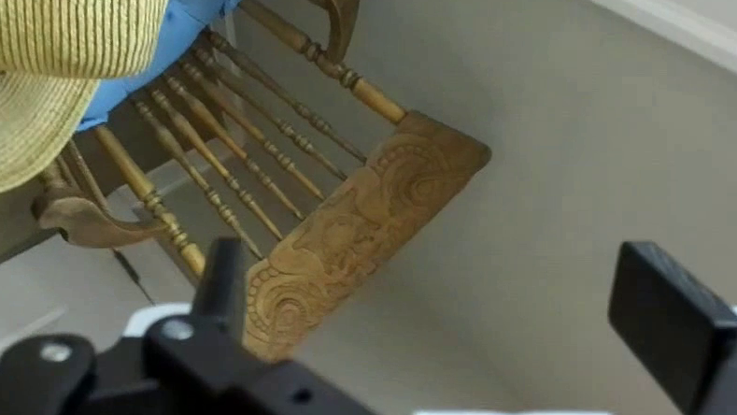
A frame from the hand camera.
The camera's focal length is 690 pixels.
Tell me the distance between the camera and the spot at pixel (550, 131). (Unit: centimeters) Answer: approximately 100.4 centimetres
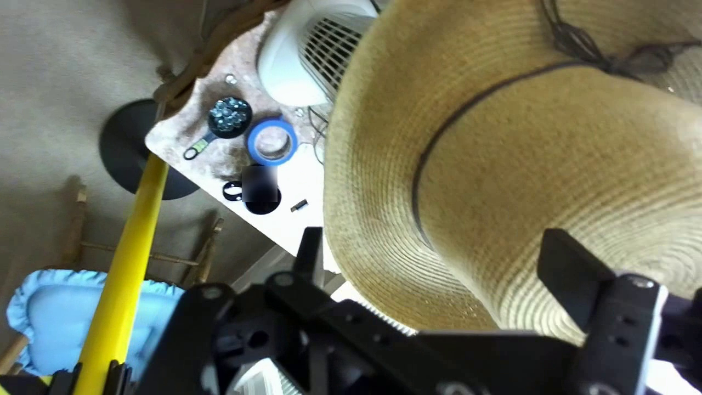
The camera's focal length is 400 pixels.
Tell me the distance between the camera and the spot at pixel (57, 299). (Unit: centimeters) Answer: approximately 98.9 centimetres
